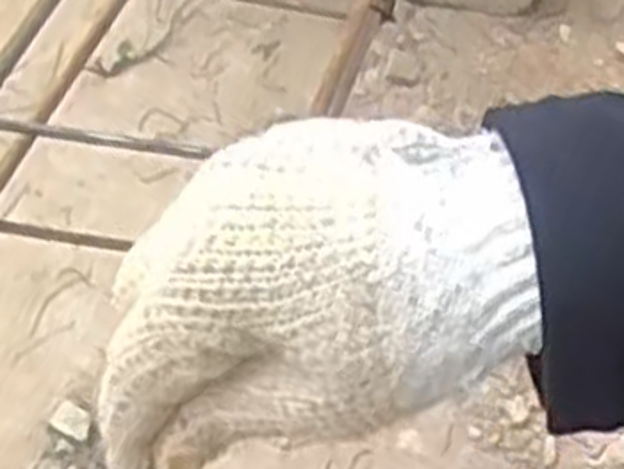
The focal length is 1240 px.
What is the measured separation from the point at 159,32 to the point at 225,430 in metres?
0.651

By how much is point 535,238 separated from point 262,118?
0.619m

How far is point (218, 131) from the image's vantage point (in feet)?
2.889

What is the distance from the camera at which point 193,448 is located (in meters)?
0.334

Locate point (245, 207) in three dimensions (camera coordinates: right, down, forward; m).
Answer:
(-0.016, -0.006, 0.295)

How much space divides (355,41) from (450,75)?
0.308 metres

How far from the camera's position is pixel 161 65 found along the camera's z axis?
3.025 feet

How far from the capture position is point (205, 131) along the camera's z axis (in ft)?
2.874

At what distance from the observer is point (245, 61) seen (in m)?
0.919

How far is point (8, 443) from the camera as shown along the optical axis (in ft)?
2.333

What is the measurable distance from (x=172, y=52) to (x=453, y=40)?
211 mm

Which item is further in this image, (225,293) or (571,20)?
(571,20)

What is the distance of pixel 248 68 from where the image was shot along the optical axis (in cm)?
91.4

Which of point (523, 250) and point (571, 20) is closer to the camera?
point (523, 250)

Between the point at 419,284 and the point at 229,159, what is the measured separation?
60mm

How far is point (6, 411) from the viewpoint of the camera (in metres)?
0.726

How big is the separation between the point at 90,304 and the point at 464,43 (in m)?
0.343

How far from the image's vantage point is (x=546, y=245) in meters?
0.282

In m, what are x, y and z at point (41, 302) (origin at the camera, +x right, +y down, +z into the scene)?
(-0.165, 0.041, 0.782)

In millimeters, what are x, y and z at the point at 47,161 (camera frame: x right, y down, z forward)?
(-175, -49, 842)
